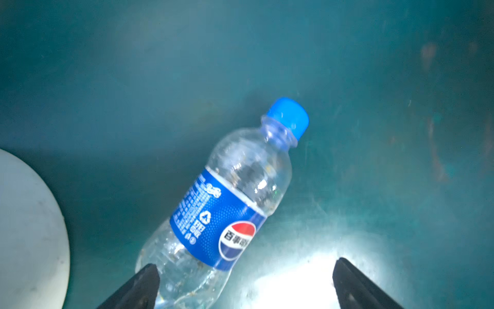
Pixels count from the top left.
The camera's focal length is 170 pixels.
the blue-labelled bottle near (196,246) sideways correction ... 0.03 metres left
